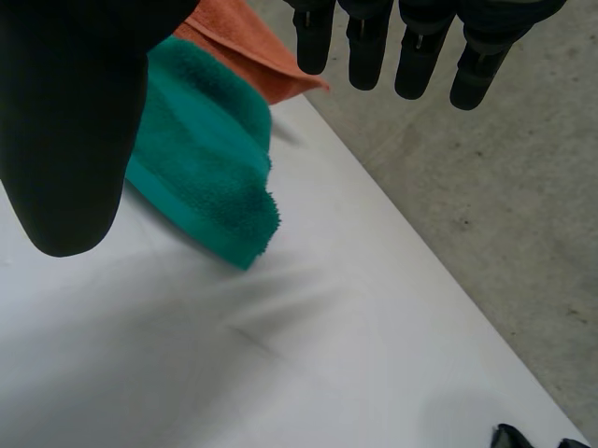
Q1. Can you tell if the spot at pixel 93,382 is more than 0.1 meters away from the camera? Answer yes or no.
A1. yes

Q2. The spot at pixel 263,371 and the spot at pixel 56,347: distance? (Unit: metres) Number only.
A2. 0.113

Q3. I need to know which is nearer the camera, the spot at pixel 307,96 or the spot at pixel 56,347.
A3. spot at pixel 56,347

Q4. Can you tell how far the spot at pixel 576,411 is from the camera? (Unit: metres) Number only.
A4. 0.554

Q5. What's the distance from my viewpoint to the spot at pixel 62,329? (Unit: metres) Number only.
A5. 0.165

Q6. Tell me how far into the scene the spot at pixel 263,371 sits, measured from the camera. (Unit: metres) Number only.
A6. 0.224

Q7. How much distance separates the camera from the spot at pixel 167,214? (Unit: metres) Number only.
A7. 0.251

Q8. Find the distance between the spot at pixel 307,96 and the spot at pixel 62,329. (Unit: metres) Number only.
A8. 0.724

